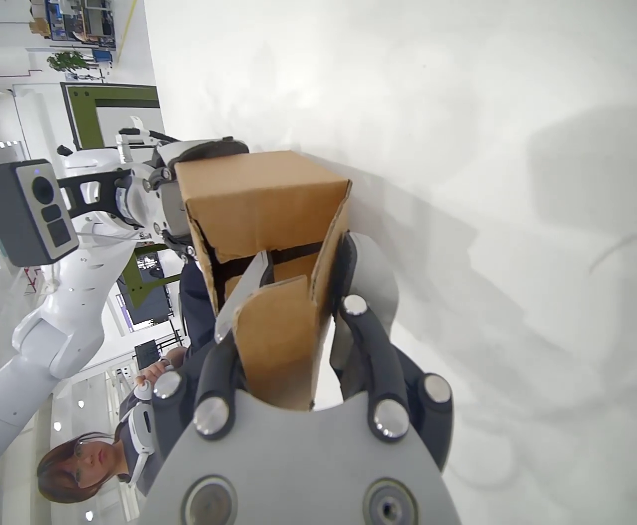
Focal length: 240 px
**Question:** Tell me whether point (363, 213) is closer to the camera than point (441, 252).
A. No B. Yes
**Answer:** A

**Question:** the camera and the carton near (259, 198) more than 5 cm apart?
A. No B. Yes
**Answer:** B

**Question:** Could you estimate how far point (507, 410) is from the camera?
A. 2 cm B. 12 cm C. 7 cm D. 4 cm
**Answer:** B

